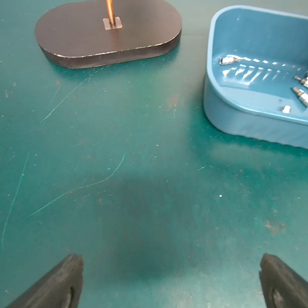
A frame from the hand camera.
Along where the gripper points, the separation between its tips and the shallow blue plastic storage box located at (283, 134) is 0.13 m.
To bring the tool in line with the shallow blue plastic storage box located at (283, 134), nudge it right.
